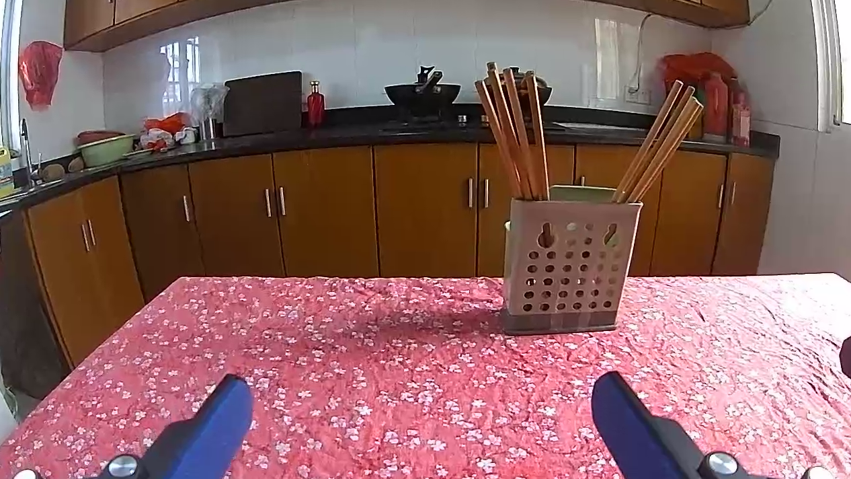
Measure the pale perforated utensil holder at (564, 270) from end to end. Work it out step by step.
Physical size ≈ 15.8 cm
Opposite edges: (566, 332), (576, 186)
Size in the image = √((576 - 566)² + (332 - 186)²) = 146 px
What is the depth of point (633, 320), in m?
0.44
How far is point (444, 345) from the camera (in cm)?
41.1
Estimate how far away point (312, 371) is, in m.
0.37
